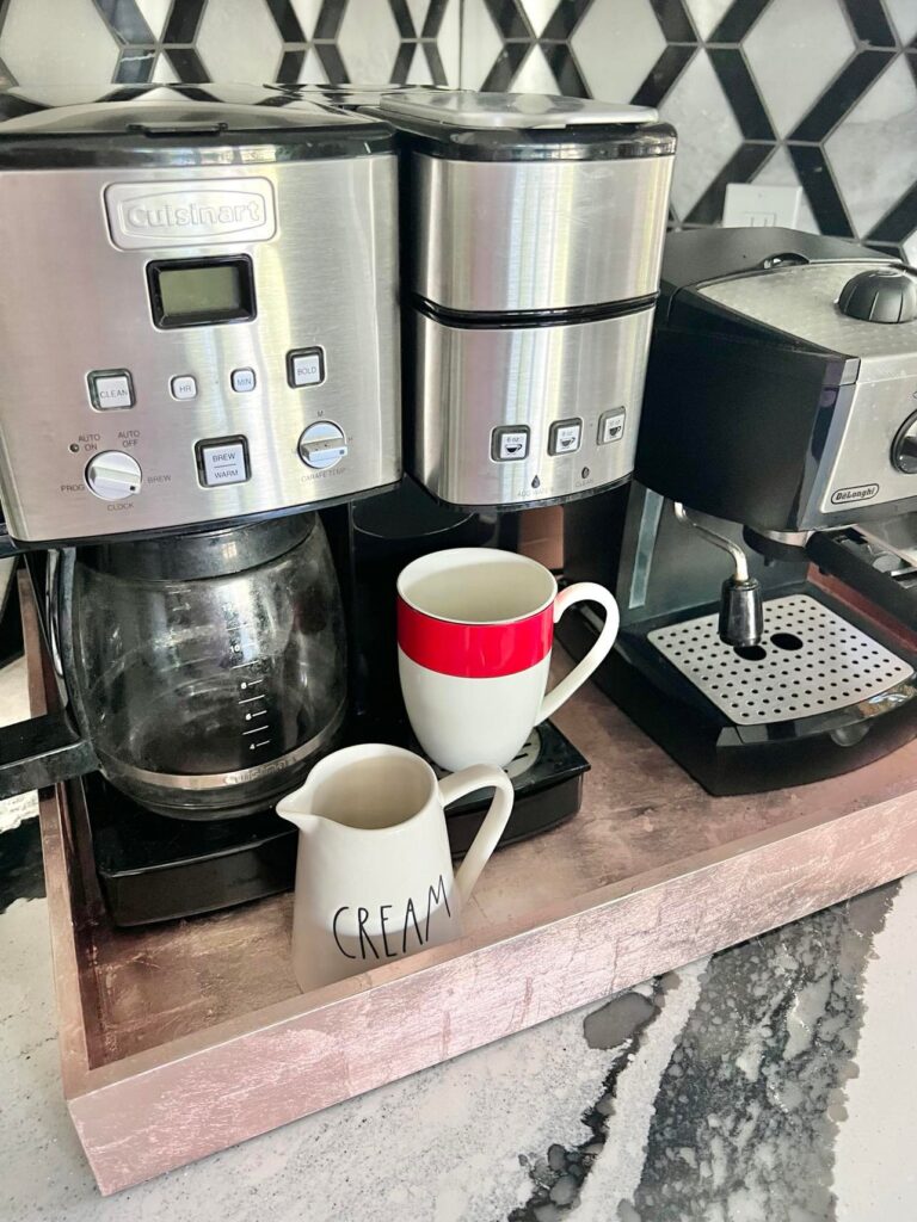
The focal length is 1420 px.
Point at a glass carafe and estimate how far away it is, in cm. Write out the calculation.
Pixel: (208, 662)
Endpoints: (145, 804), (274, 518)
Apparent size = sqrt((274 - 145)^2 + (804 - 518)^2) = 314 px
Real size: about 16.8 cm
Distance = focal length * real size / apparent size = 1420 * 16.8 / 314 = 76.0 cm
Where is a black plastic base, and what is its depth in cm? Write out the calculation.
Pixel: (265, 844)
Endpoints: (97, 869), (580, 788)
Apparent size = sqrt((580 - 97)^2 + (869 - 788)^2) = 490 px
Real size: about 25.7 cm
Distance = focal length * real size / apparent size = 1420 * 25.7 / 490 = 74.5 cm
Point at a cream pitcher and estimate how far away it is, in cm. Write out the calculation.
Pixel: (380, 858)
Endpoints: (307, 989), (431, 770)
Apparent size = sqrt((431 - 307)^2 + (989 - 770)^2) = 252 px
Real size: about 12.3 cm
Distance = focal length * real size / apparent size = 1420 * 12.3 / 252 = 69.3 cm
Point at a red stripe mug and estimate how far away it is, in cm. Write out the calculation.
Pixel: (486, 650)
Endpoints: (447, 767), (515, 553)
Apparent size = sqrt((515 - 447)^2 + (767 - 553)^2) = 225 px
Real size: about 12.1 cm
Distance = focal length * real size / apparent size = 1420 * 12.1 / 225 = 76.4 cm
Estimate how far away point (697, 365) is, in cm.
77.1
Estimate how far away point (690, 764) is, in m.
0.849
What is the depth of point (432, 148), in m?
0.645
